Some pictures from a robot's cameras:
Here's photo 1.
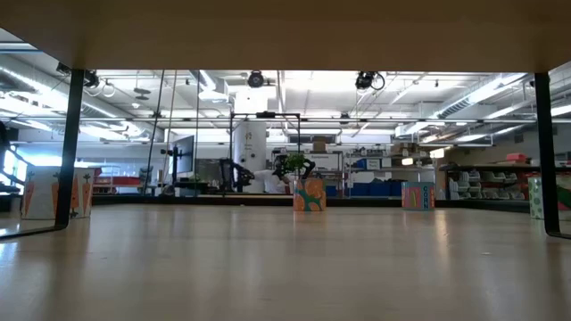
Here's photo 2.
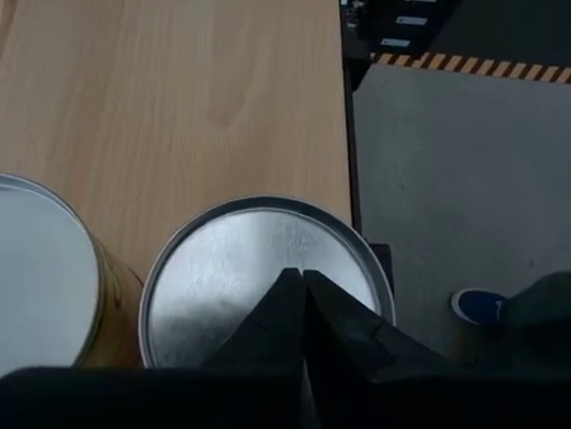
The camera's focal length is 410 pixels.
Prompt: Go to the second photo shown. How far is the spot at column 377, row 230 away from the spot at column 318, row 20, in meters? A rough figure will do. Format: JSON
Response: {"result_m": 1.0}

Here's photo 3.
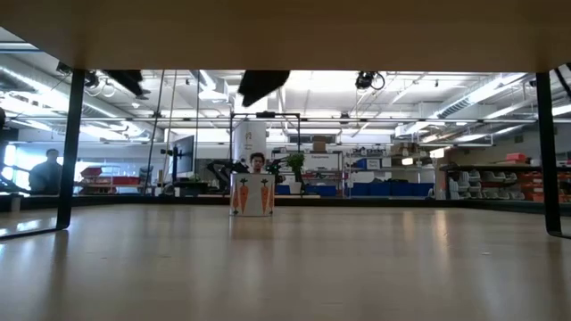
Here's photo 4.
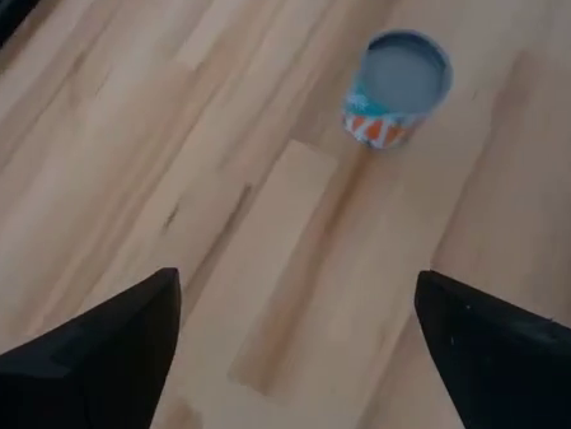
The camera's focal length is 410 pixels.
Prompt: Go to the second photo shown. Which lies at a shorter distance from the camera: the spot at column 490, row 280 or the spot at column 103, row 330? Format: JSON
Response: {"result": "spot at column 103, row 330"}

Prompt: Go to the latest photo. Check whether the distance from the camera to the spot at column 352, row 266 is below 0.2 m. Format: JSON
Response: {"result": false}

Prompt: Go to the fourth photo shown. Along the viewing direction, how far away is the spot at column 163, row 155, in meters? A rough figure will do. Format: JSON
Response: {"result_m": 0.3}

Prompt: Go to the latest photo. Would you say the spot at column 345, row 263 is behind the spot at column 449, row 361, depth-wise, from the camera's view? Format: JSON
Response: {"result": true}

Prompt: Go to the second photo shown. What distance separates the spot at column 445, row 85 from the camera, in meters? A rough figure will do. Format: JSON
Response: {"result_m": 1.4}

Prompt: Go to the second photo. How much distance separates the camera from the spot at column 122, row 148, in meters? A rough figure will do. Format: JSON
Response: {"result_m": 0.2}

